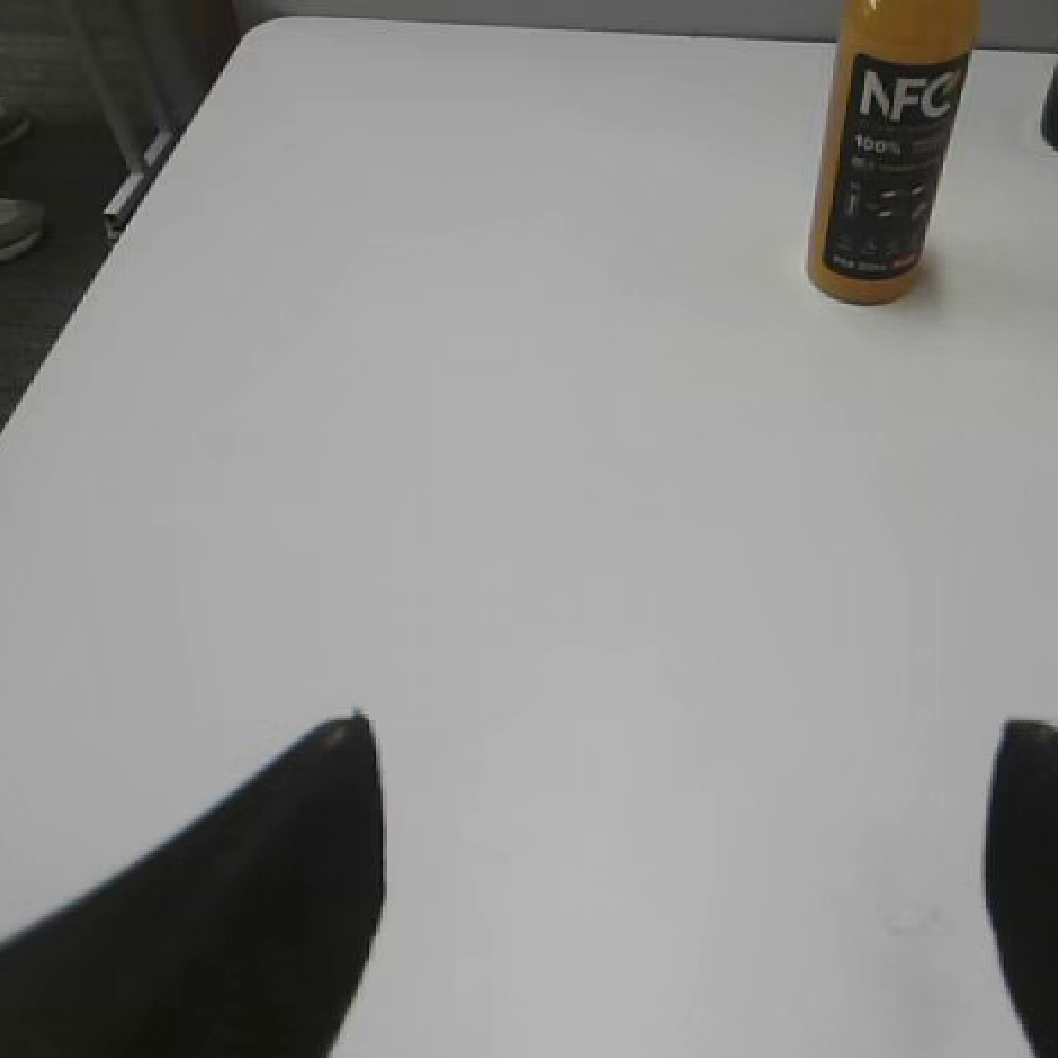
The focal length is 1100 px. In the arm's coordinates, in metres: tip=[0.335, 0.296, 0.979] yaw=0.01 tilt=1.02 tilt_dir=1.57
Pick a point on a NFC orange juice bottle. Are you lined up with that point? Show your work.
NFC orange juice bottle: at (899, 73)
Going straight down, the gripper lands: below the image
Error right in the image ≈ 0.086 m
Error up in the image ≈ 0.348 m
Image right, in the arm's axes = (cos(yaw), sin(yaw)) = (cos(0.01), sin(0.01)) = (1.000, 0.010)
Image up, in the arm's axes = (-sin(yaw), cos(yaw)) = (-0.010, 1.000)
Move = error right · image right + error up · image up = 0.086 · (1.000, 0.010) + 0.348 · (-0.010, 1.000) = (0.083, 0.349) m
New position = tip + move = (0.335, 0.296) + (0.083, 0.349) = (0.418, 0.645) m
Distance to move = √(0.083² + 0.349²) = 0.359 m
Lined up (within 0.02 m)? 0.359 ≥ 0.02, so no
